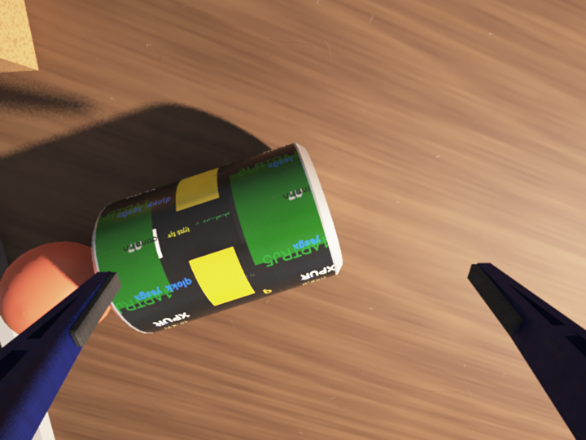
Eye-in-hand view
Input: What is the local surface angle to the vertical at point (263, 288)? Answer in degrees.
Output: 49 deg
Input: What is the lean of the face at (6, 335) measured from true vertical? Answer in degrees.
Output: 90 deg
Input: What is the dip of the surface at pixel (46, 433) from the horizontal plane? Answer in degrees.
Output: 90 deg
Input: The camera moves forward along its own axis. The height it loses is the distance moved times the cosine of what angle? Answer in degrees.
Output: 13 deg
